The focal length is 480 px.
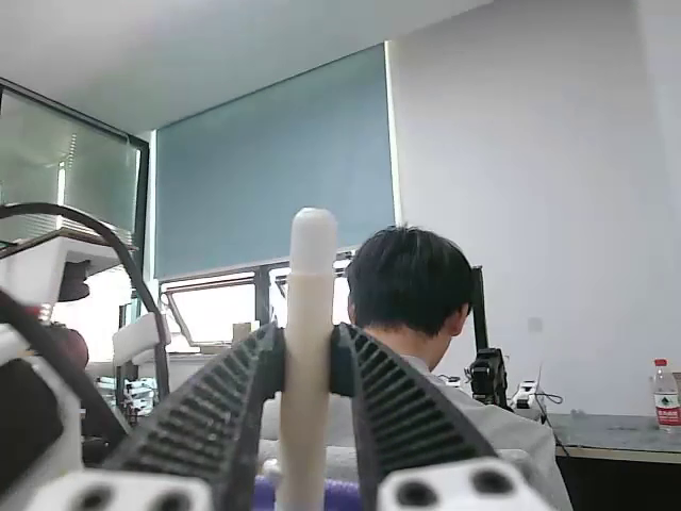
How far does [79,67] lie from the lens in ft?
8.55

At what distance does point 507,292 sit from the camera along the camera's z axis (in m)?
1.96

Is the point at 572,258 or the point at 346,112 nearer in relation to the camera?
the point at 572,258

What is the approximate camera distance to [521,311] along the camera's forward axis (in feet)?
6.27

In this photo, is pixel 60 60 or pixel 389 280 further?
pixel 60 60

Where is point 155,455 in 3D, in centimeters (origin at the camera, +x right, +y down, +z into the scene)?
(-3.4, 3.5, 8.4)

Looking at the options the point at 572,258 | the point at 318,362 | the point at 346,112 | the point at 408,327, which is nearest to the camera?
the point at 318,362

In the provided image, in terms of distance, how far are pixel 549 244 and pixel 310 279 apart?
6.391 ft

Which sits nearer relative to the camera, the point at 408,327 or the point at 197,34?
the point at 408,327

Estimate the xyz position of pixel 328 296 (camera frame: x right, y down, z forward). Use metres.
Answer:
(-0.006, 0.011, 0.136)

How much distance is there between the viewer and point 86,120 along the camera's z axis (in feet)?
10.10

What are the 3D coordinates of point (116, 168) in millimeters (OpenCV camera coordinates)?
(-1546, -581, 3203)

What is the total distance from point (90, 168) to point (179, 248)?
0.77 m

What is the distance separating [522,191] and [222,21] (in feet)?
5.32

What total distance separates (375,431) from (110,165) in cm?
351.9

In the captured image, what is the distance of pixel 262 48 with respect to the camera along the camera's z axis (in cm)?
252.0

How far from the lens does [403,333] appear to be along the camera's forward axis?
0.69 m

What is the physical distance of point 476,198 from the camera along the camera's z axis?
6.867 feet

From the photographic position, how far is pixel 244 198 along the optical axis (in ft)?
9.22

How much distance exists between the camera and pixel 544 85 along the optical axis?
80.17 inches

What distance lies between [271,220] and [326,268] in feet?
8.46

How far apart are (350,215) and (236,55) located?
1068 mm

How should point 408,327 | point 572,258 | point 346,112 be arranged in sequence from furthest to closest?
point 346,112, point 572,258, point 408,327
